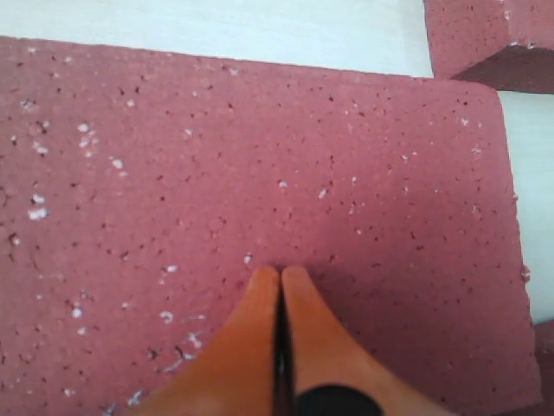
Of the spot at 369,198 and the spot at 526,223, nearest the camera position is the spot at 369,198.
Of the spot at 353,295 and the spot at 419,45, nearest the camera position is the spot at 353,295.
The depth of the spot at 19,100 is 10.7 cm.
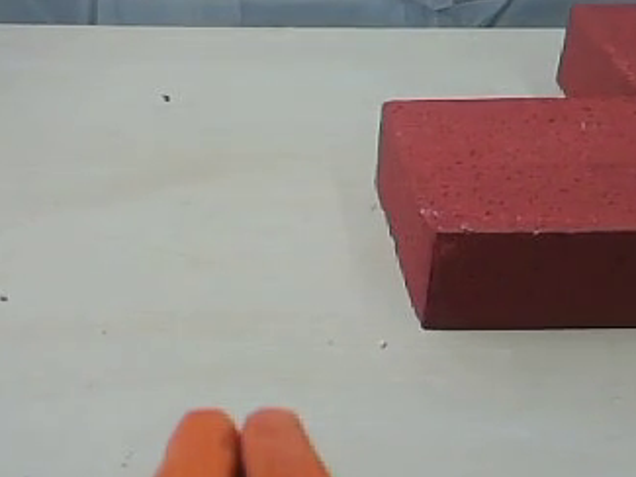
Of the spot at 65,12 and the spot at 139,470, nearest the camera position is the spot at 139,470.
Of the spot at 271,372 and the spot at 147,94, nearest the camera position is the spot at 271,372.
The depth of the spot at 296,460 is 10.1 cm.
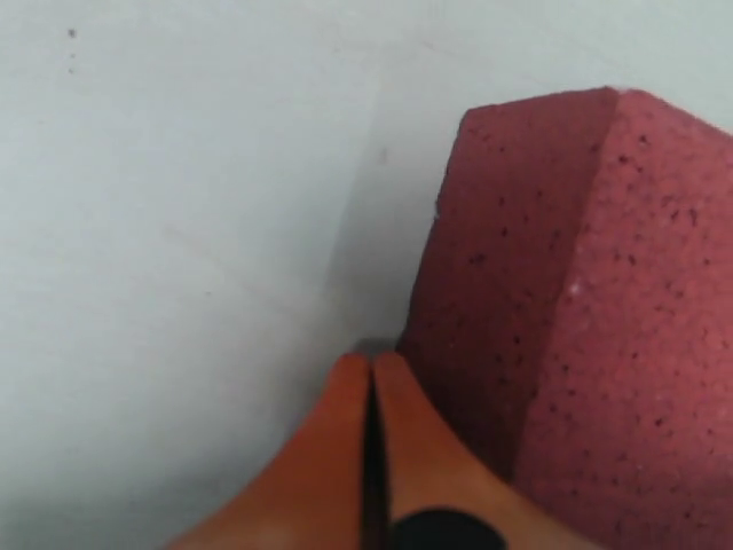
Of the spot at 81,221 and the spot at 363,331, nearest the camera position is the spot at 81,221.
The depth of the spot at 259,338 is 12.4 cm.
